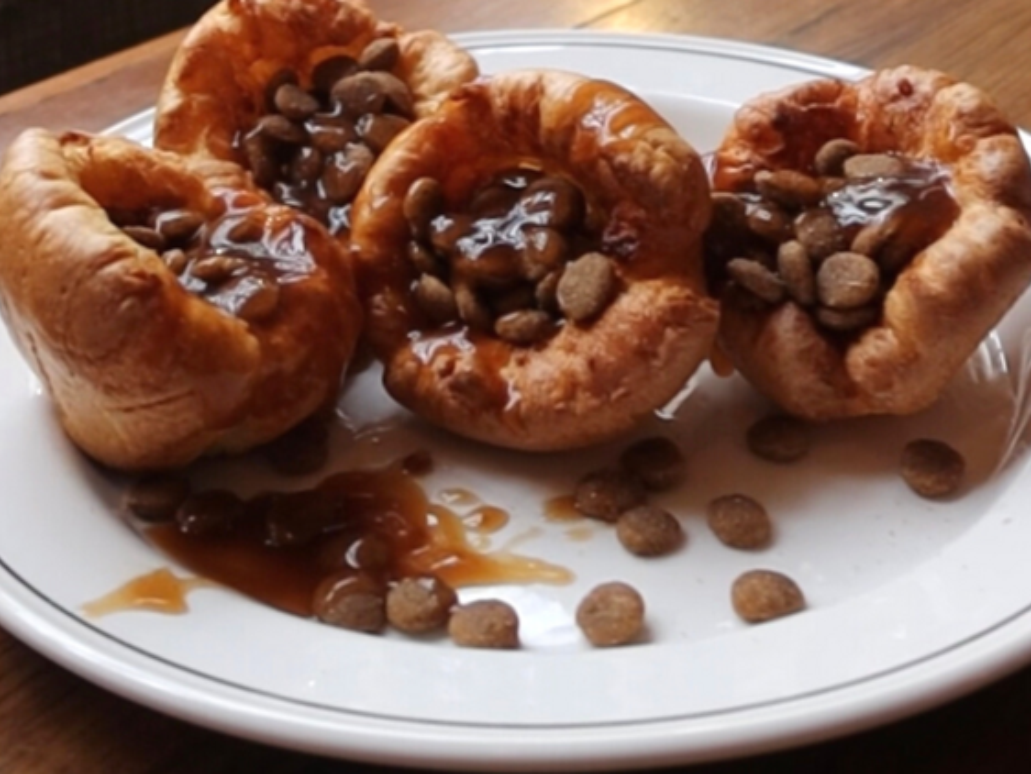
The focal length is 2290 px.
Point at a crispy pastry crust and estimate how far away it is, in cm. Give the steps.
Location: (628, 226)
Opposite edges: (529, 446), (562, 76)
Size in the image = √((562 − 529)² + (446 − 76)²) = 371 px
Real size ≈ 7.0 cm
Depth = focal length × real size / size in the image = 2290 × 7.0 / 371 = 43.2 cm
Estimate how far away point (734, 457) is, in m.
0.440
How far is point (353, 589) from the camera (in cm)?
40.0
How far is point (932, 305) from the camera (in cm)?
41.7
